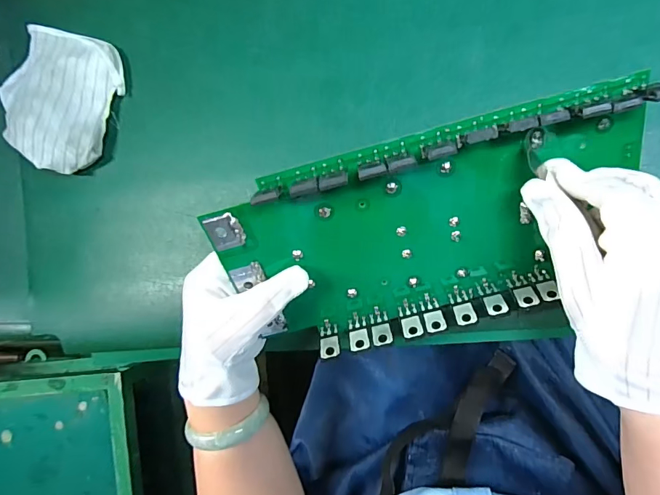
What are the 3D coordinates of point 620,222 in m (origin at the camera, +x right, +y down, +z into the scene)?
(0.159, -0.013, 0.216)

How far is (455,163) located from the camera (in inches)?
10.42

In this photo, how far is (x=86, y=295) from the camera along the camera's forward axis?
16.16 inches

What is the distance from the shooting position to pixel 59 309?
16.37 inches

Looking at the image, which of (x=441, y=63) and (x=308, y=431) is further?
(x=308, y=431)

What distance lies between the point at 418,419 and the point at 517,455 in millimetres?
98

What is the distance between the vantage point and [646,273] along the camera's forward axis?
0.207 metres

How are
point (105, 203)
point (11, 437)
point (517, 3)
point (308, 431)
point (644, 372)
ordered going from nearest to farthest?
point (644, 372) → point (517, 3) → point (105, 203) → point (308, 431) → point (11, 437)

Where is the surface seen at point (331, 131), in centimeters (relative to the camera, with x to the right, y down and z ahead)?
(0.2, -10.0, 36.3)

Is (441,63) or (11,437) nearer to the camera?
(441,63)

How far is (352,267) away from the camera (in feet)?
0.994

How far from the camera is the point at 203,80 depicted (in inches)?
15.29

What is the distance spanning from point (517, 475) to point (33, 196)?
522 millimetres

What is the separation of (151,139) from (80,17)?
133 mm

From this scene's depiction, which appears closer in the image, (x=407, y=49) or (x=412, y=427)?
(x=407, y=49)

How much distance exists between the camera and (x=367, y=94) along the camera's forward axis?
1.173 feet

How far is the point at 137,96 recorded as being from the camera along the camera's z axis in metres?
0.402

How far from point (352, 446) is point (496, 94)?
36.4 centimetres

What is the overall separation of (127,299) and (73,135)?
0.151 m

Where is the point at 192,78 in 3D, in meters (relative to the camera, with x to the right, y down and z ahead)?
(-0.122, -0.152, 0.390)

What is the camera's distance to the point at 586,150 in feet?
0.841

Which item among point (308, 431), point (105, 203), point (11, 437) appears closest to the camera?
point (105, 203)

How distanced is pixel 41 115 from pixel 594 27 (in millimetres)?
468
